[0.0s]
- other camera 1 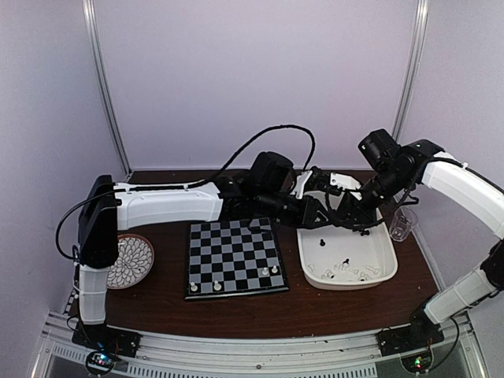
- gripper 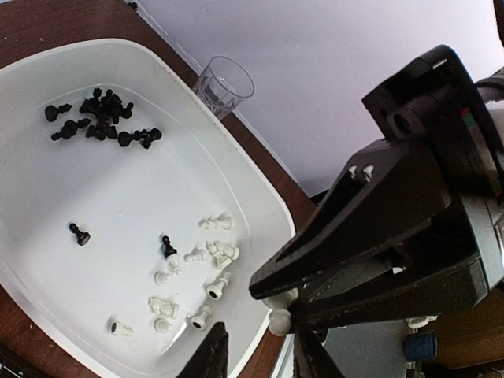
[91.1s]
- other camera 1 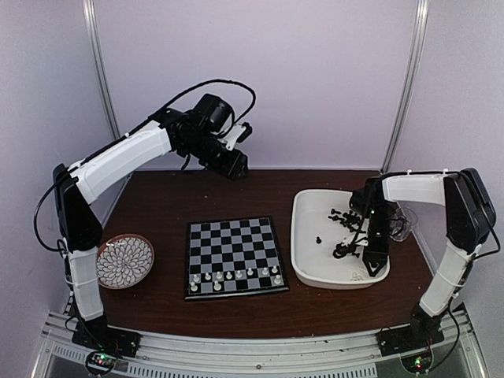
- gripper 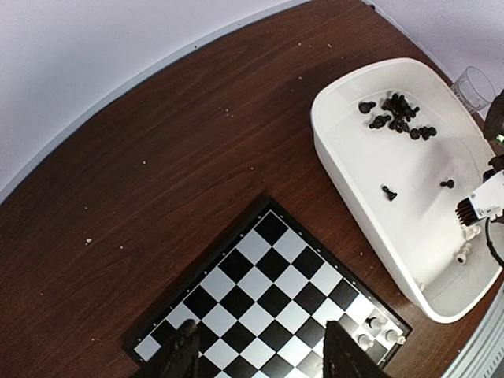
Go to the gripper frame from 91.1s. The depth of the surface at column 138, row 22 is 12.5 in.
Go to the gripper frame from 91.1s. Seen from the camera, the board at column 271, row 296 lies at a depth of 12.0 in.
